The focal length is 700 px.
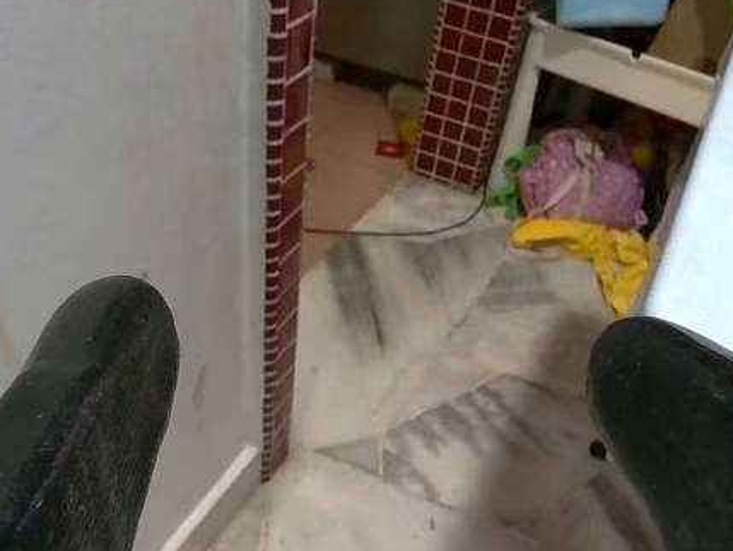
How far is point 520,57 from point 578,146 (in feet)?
0.73

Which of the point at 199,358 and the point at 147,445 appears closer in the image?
the point at 147,445

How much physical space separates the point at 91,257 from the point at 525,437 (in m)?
0.79

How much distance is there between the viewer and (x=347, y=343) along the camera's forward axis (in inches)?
47.22

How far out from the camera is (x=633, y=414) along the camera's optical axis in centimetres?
9.5

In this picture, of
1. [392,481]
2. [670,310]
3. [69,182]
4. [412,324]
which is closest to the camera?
[670,310]

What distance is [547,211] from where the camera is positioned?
1484mm

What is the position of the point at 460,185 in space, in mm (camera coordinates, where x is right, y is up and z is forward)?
(215, 202, 1602)

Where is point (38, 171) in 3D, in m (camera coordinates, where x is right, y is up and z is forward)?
(-0.205, 0.064, 0.429)

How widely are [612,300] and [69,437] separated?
1393 millimetres

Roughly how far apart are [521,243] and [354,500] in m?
0.71

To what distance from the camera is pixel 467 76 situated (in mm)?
1471

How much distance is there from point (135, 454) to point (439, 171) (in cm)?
155.3

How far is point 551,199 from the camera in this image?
148.2cm

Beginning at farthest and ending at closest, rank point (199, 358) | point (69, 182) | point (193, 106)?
point (199, 358) → point (193, 106) → point (69, 182)

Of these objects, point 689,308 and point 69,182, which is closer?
point 689,308

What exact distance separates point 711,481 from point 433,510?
0.95 meters

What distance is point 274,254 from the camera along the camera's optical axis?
0.73 meters

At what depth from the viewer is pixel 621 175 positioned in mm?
1464

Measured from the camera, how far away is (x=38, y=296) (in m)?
0.47

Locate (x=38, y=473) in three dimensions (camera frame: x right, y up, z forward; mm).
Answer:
(-29, -17, 59)

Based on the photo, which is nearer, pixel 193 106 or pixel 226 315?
pixel 193 106

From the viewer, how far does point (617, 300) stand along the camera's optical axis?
1361 mm
